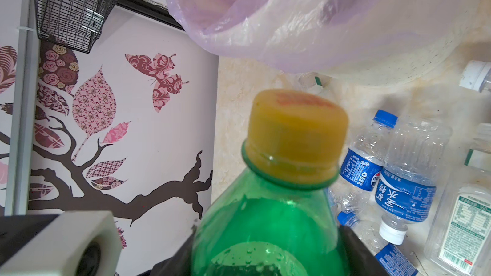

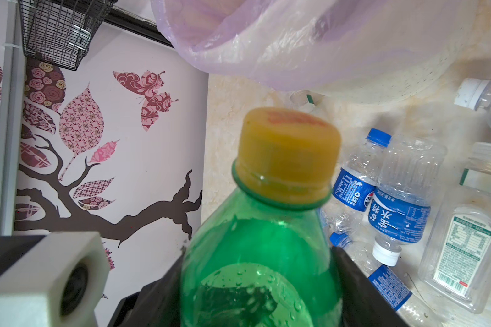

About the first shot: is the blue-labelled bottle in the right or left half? Right.
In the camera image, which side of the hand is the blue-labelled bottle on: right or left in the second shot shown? Right.
